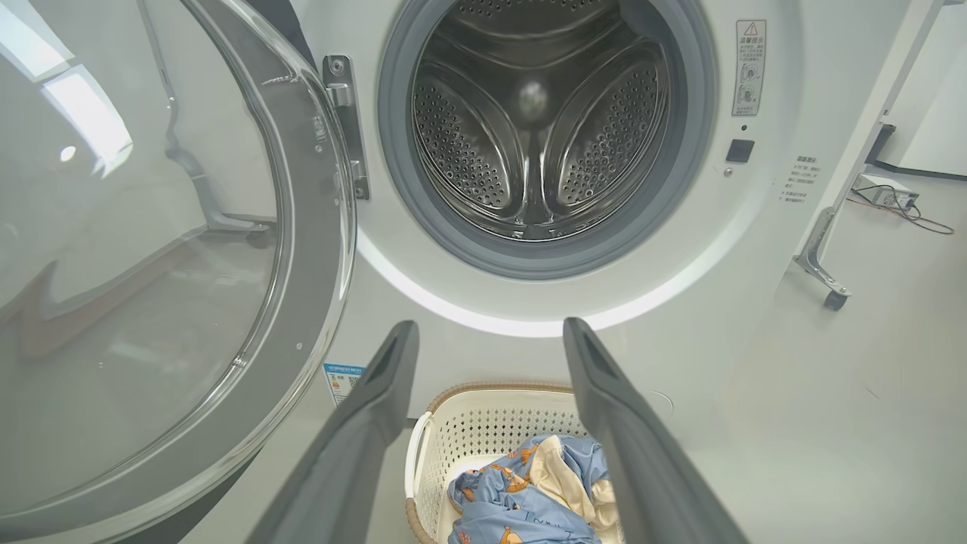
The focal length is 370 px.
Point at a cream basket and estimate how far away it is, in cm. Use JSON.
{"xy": [484, 431], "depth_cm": 49.0}
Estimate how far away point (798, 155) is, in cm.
33.1
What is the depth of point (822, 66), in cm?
29.4
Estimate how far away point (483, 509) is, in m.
0.381
